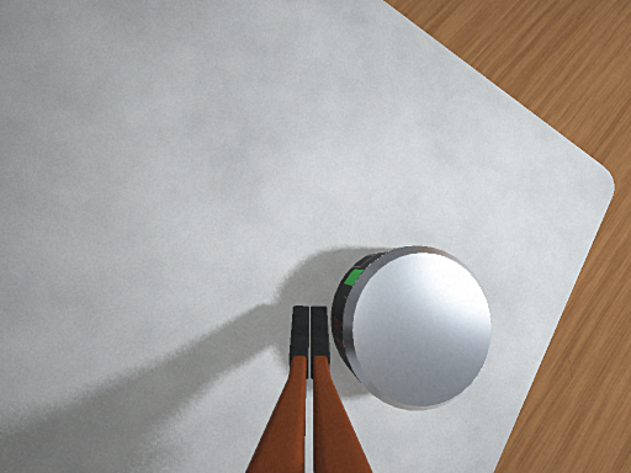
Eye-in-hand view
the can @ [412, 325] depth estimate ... 15.3cm
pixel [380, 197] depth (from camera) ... 19.3cm
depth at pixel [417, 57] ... 20.7cm
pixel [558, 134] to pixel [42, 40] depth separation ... 5.6cm
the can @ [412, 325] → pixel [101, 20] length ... 24.2cm
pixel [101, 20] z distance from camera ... 17.2cm
